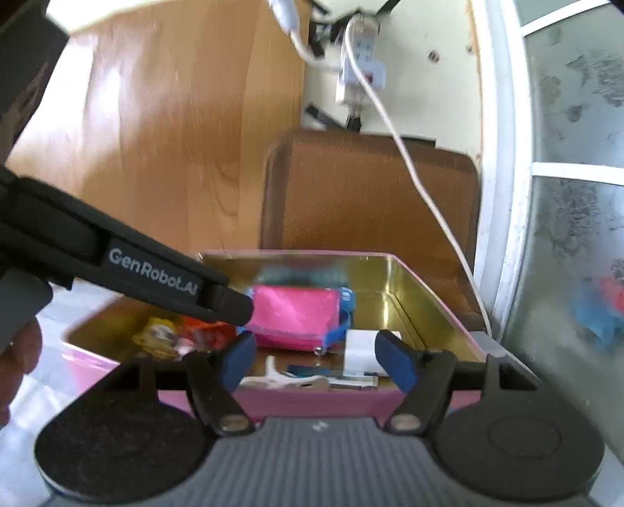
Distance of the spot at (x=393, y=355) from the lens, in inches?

4.4 in from the camera.

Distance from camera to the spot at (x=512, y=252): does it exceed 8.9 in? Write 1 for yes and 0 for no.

1

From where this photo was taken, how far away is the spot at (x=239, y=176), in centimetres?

Maybe 40.7 cm.

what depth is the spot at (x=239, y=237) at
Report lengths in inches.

Roughly 17.3 in from the viewpoint.

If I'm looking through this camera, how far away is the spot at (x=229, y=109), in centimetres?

Its depth is about 36.5 cm.

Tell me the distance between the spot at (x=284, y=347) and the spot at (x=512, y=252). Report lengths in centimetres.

Best guess: 40.5 cm.

